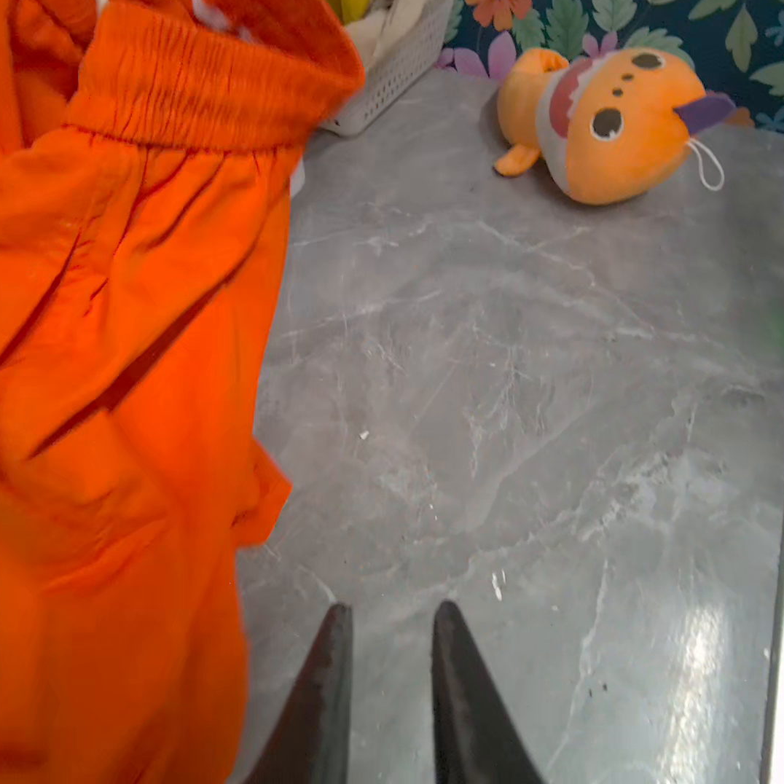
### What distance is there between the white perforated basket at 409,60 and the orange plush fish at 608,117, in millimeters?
about 251 millimeters

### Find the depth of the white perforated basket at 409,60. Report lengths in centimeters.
about 52.8 centimeters

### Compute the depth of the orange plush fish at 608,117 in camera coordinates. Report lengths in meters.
about 0.369 meters

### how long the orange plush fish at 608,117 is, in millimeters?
about 177 millimeters

